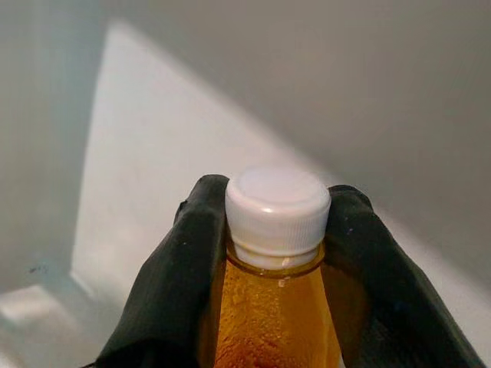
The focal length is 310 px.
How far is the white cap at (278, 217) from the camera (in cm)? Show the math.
Actual size: about 2.4 cm
Edge pixels: (227, 217), (327, 217)
Size in pixels = 327 - 227 = 100 px
Depth = focal length * actual size / size in pixels = 310 * 2.4 / 100 = 7.4 cm
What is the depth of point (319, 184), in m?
0.081
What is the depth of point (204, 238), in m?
0.062
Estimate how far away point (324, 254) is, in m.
0.076
